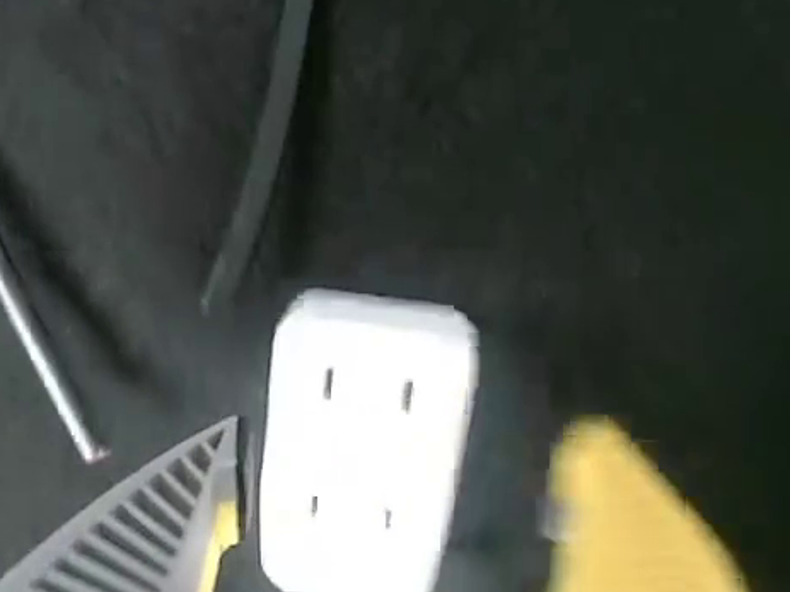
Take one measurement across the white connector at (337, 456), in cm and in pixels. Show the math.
Physical size: about 2.9 cm
Edge pixels: (265, 447), (458, 472)
Apparent size = sqrt((458 - 265)^2 + (472 - 447)^2) = 195 px
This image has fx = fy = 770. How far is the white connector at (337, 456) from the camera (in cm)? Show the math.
Distance = focal length * physical size / apparent size = 770 * 2.9 / 195 = 11.5 cm
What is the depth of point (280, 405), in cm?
11.7
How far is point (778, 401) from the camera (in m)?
0.129
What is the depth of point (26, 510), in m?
0.157
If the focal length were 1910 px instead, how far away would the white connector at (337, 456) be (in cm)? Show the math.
Distance = focal length * physical size / apparent size = 1910 * 2.9 / 195 = 28.4 cm
